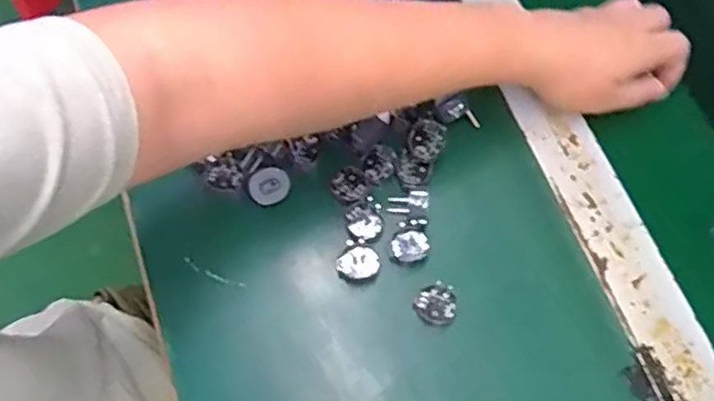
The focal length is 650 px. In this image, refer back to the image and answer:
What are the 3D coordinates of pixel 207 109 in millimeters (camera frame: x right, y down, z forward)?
(-78, -47, 339)

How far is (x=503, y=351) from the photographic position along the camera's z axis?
43.6 centimetres

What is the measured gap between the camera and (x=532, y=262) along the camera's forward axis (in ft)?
1.505

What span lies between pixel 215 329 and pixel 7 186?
0.212 metres

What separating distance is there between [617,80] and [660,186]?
0.342ft

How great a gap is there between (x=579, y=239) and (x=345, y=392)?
19.7cm

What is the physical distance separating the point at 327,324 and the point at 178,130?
0.174 m

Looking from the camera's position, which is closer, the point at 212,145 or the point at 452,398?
the point at 212,145

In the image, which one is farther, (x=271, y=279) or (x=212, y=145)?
(x=271, y=279)

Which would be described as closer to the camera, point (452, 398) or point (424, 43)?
point (424, 43)

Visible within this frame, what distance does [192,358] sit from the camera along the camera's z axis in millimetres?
439

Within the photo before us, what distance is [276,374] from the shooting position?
1.425 feet

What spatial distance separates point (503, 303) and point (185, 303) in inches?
8.65

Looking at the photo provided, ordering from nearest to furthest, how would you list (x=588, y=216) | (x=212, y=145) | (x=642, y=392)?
(x=212, y=145)
(x=642, y=392)
(x=588, y=216)

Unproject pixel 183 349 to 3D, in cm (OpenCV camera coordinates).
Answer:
(-11.8, 10.1, 44.1)

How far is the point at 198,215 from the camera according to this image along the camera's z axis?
466mm

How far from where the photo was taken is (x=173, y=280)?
1.493 ft

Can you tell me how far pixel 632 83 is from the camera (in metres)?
0.476

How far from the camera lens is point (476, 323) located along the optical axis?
0.441 metres

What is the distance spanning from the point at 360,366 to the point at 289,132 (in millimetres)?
163

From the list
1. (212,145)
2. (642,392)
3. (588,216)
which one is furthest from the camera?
(588,216)

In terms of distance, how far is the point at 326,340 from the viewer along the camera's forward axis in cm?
43.7

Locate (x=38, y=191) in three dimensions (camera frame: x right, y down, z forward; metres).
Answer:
(-0.133, -0.004, 0.270)
